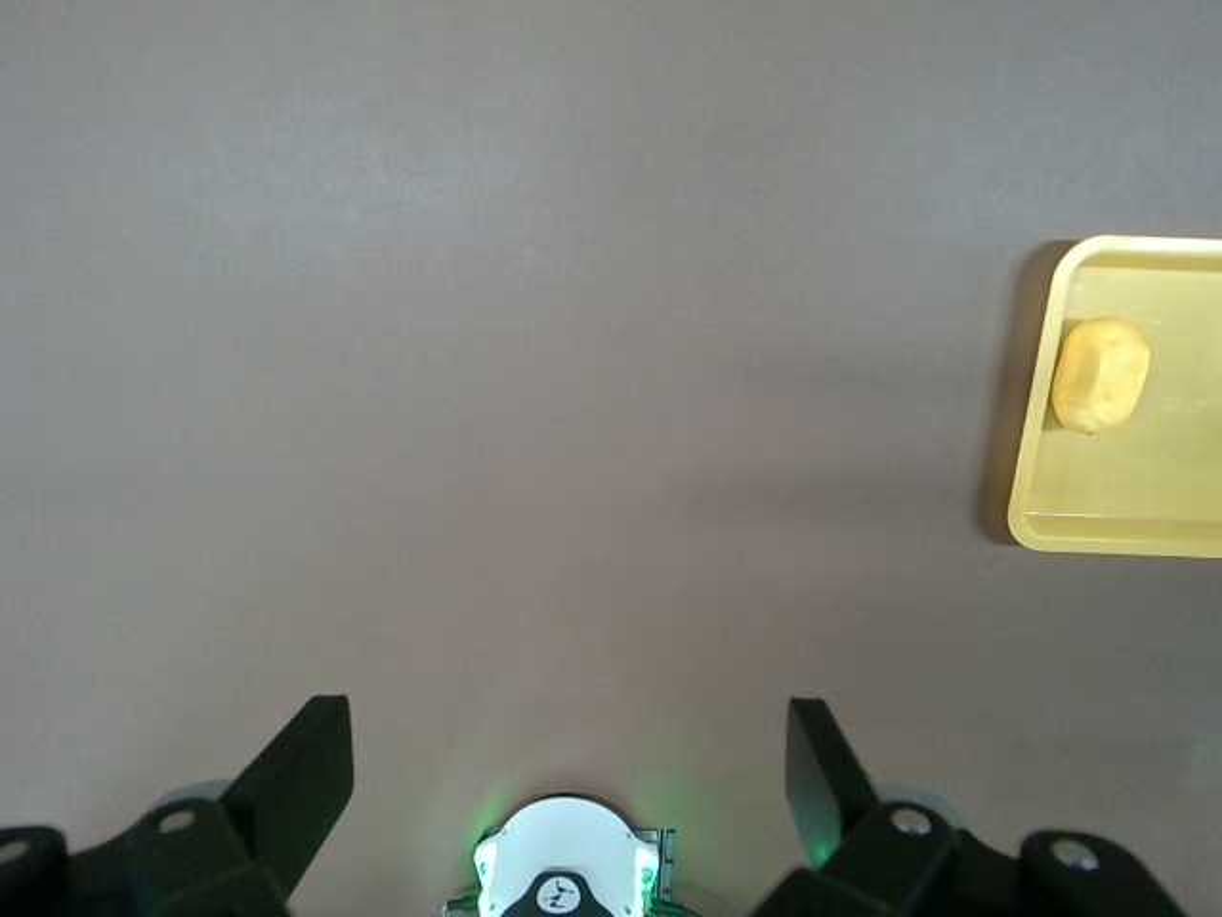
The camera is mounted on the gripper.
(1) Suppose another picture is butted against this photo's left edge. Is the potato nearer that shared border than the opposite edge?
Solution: no
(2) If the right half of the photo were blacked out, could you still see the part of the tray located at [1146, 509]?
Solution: no
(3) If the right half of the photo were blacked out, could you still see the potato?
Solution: no
